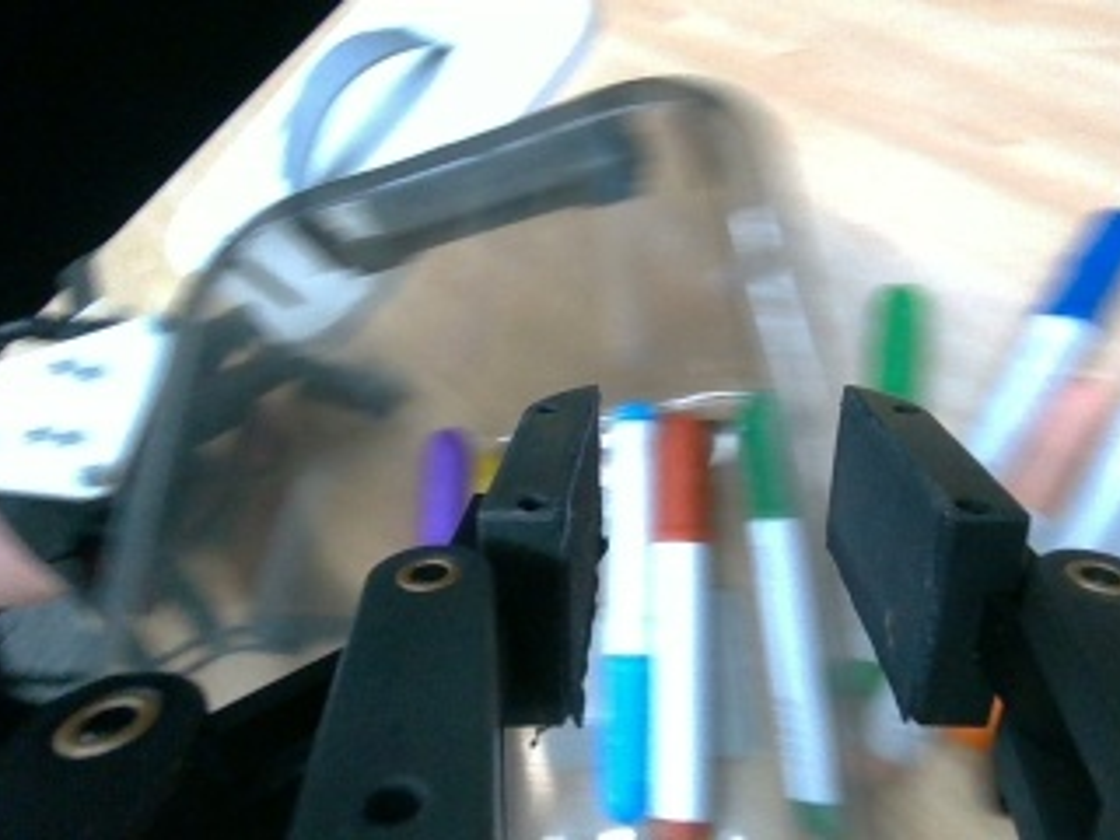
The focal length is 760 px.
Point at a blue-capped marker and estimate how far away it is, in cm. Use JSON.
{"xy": [1055, 348], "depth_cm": 23.4}
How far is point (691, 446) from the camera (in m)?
0.257
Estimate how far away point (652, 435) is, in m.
0.266
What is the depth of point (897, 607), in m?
0.083
